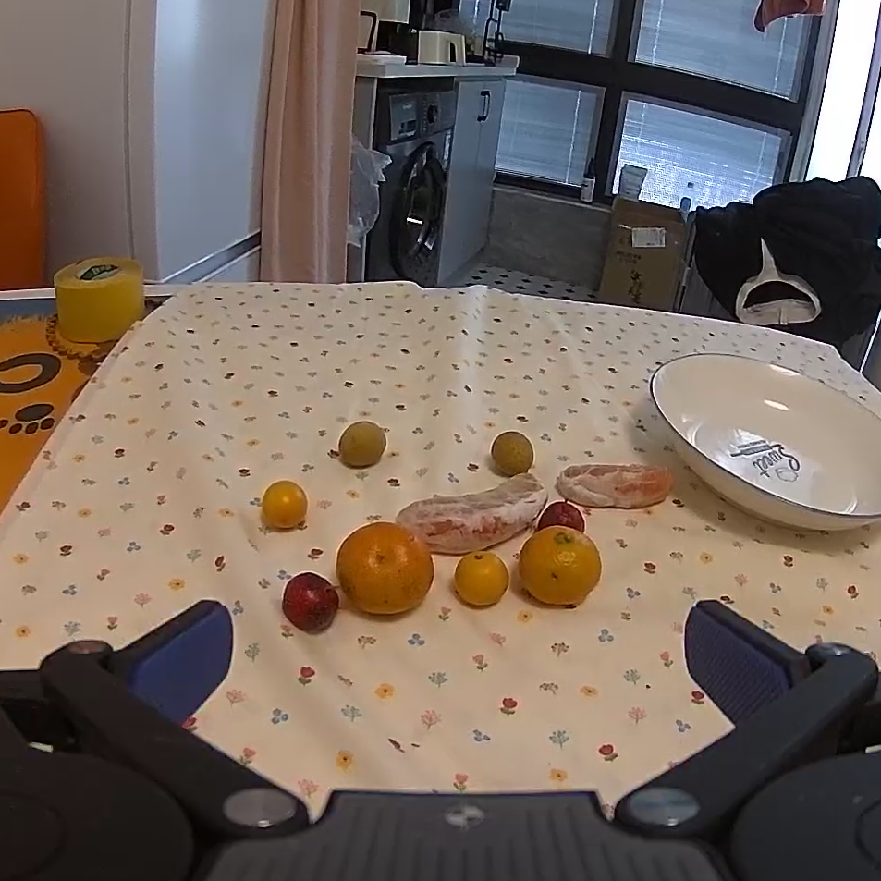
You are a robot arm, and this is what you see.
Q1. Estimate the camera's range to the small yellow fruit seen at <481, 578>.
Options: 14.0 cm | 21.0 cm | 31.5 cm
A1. 31.5 cm

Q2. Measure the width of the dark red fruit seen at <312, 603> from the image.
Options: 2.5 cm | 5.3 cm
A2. 2.5 cm

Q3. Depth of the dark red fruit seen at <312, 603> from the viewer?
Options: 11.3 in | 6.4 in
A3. 11.3 in

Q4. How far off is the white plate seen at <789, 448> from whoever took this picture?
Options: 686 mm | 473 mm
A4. 473 mm

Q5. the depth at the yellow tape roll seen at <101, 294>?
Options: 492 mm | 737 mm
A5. 492 mm

